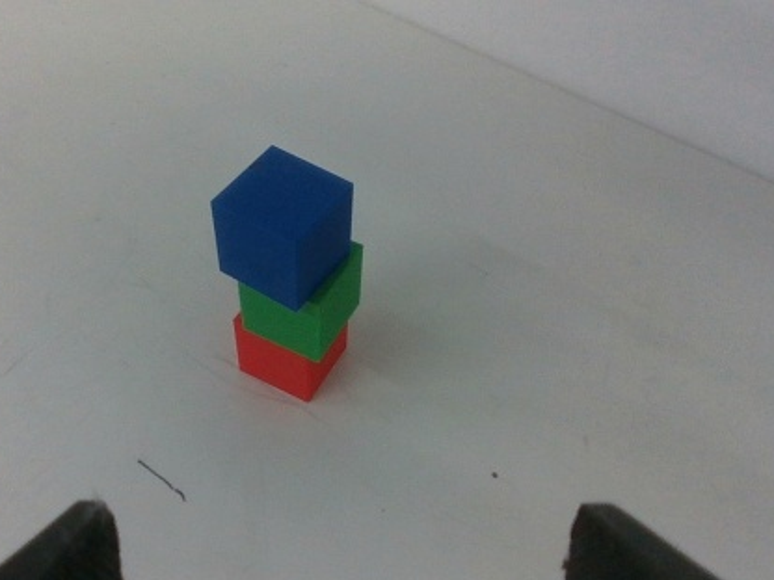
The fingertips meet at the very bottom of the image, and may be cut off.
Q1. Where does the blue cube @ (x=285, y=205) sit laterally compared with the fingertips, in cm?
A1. left by 1.3 cm

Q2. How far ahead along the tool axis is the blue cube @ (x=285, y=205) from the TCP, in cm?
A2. 30.0 cm

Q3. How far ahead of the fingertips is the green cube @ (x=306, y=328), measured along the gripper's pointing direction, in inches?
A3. 12.7 in

